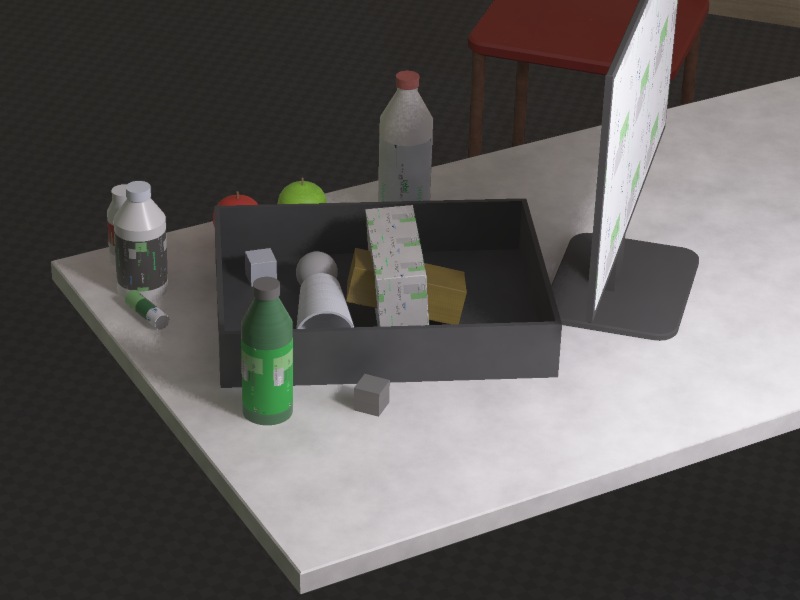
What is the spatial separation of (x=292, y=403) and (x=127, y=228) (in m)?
0.33

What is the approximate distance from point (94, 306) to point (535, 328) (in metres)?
0.56

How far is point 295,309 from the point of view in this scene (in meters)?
2.69

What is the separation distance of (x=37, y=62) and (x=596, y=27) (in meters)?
1.55

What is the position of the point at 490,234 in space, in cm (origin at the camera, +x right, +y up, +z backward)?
(11.7, 8.5, -280.9)

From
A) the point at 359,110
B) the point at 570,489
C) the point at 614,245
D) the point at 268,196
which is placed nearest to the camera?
the point at 570,489

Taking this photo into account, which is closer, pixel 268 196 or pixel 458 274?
pixel 458 274

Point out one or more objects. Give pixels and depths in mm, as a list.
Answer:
- battery [147,309]: 2650 mm
- monitor [624,164]: 2539 mm

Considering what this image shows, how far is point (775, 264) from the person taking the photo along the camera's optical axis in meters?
2.81

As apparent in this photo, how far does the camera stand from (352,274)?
261.1 cm

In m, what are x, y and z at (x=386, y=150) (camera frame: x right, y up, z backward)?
(-0.018, 0.194, -2.819)

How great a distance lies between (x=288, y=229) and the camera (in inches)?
109.36

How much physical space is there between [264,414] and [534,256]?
43.1 cm

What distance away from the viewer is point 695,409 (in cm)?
253.0

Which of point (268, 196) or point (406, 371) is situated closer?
point (406, 371)

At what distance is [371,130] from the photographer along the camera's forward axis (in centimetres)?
511.9

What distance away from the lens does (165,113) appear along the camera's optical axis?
516.8 cm

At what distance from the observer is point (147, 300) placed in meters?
2.67
